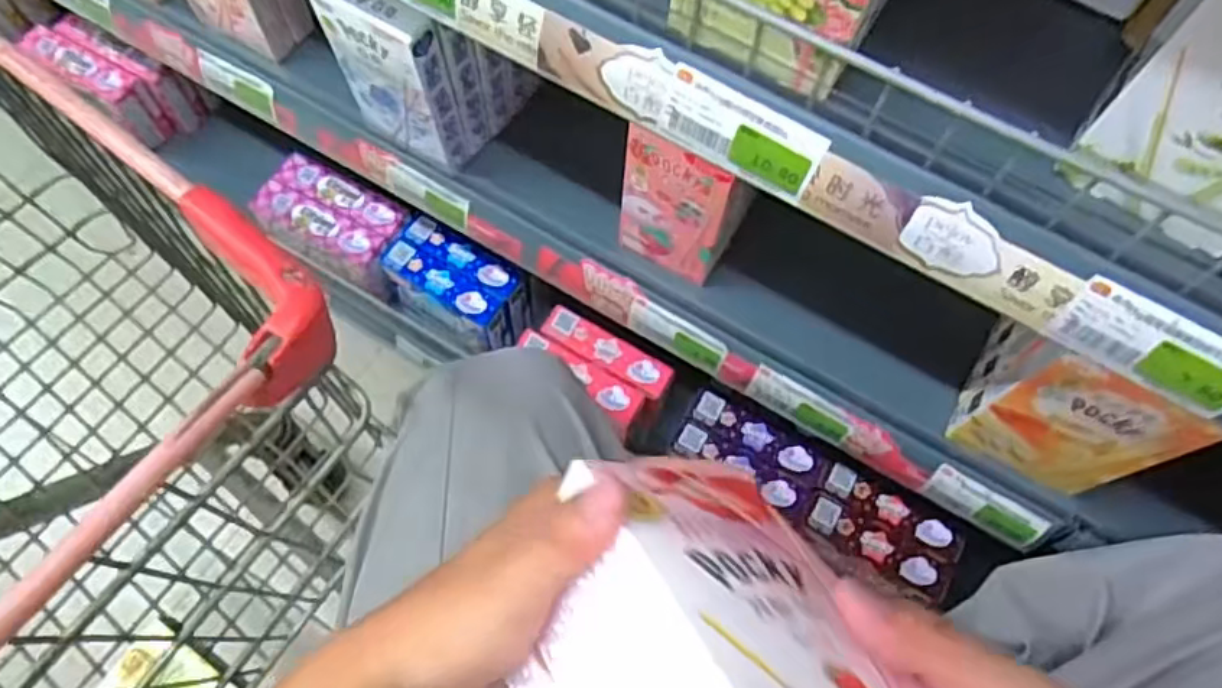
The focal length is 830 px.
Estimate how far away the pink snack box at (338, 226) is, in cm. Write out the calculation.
Edge pixels: (249, 203), (389, 284)
Real size ≈ 17.3 cm
Apparent size = √((389 - 249)² + (284 - 203)²) = 162 px
Distance from the camera = focal length · real size / apparent size = 830 · 17.3 / 162 = 88.6 cm
